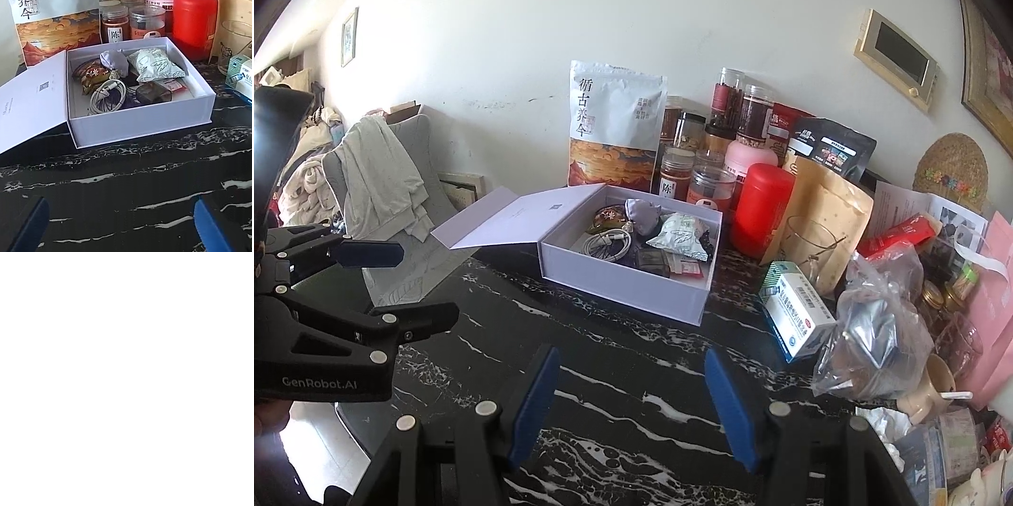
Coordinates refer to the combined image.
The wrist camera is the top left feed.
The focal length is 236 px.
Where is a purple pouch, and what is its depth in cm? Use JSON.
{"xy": [114, 60], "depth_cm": 42.1}
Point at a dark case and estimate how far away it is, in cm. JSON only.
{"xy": [152, 95], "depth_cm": 37.9}
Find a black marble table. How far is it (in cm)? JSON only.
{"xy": [126, 192], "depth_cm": 30.0}
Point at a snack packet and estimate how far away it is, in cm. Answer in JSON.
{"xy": [154, 64], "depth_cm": 41.0}
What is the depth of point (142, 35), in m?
0.490
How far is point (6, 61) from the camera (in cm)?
66.8
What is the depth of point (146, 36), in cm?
49.1
